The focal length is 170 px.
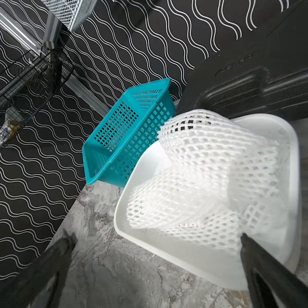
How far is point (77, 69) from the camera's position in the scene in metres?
0.707

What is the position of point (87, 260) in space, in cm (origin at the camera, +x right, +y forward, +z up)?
(-14.3, 38.3, -21.5)

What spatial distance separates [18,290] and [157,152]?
0.843 ft

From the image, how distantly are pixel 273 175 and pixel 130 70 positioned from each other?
0.550 metres

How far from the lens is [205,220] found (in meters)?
0.186

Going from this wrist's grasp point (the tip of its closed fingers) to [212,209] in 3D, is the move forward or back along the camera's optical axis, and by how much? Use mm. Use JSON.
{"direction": "forward", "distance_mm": 81}

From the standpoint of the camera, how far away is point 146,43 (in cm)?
47.9

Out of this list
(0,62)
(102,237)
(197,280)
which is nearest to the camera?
(197,280)

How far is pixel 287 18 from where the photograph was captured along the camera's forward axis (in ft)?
0.811

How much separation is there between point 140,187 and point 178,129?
0.095m

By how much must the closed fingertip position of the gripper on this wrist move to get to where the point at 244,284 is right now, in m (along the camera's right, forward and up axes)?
(0.058, 0.019, -0.032)

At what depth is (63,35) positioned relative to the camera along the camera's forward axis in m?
0.599

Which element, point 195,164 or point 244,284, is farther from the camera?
point 195,164

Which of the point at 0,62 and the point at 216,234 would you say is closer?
the point at 216,234

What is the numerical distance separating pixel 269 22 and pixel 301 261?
0.326 metres

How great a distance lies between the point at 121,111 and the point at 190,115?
1.595ft

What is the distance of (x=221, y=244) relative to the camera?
171mm

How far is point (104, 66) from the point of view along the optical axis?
2.047 ft

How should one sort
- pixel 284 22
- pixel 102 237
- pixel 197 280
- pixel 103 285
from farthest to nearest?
1. pixel 102 237
2. pixel 103 285
3. pixel 284 22
4. pixel 197 280

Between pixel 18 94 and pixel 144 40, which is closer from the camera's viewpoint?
pixel 144 40

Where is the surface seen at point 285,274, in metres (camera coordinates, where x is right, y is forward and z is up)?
(0.050, 0.065, -0.043)

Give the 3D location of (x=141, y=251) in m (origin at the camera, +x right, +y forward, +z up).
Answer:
(-0.020, 0.288, -0.150)

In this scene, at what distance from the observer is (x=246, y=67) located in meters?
0.252

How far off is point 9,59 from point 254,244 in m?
0.862

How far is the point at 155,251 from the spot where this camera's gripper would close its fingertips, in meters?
0.098

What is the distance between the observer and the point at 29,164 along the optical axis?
636 mm

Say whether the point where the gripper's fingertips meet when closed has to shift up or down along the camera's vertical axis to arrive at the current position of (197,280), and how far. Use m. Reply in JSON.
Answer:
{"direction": "down", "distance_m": 0.089}
